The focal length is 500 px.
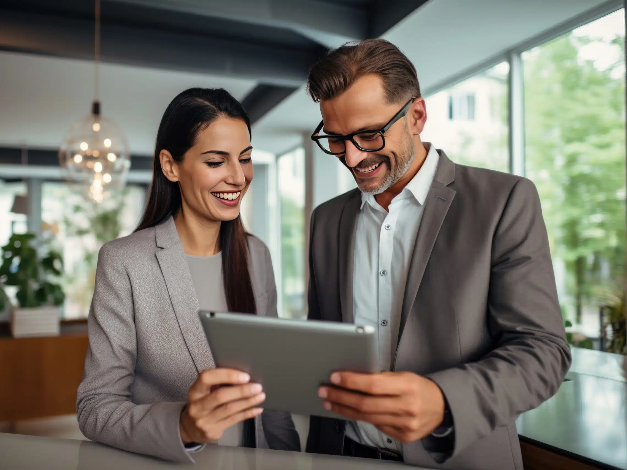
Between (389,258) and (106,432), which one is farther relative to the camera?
(389,258)

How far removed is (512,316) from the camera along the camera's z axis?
48.0 inches

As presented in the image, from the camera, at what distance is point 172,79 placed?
20.0 ft

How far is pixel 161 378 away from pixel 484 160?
12.9 ft

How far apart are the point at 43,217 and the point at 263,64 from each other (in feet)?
27.2

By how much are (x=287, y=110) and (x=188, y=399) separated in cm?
562

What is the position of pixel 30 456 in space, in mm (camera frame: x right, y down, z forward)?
(-595, 467, 1038)

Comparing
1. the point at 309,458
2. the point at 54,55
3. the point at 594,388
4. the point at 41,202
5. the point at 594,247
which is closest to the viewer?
the point at 309,458

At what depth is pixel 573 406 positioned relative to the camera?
209 cm

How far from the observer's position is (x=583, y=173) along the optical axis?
3757 mm

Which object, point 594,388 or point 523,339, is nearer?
point 523,339

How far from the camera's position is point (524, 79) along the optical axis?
426 cm

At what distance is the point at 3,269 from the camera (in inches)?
155

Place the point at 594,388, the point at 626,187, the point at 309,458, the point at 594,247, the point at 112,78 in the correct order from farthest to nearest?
the point at 112,78
the point at 594,247
the point at 626,187
the point at 594,388
the point at 309,458

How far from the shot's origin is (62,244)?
10.7 meters

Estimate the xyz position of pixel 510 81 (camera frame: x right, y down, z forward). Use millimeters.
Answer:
(1666, -1298, 4295)

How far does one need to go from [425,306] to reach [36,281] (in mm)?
3758

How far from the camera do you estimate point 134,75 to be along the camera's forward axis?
5.92m

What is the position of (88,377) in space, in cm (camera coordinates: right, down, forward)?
(-57, 36, 126)

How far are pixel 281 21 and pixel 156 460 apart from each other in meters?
3.62

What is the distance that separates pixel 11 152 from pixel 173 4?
7.65 m

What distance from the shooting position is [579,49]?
374 centimetres

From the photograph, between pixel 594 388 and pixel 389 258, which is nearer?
pixel 389 258
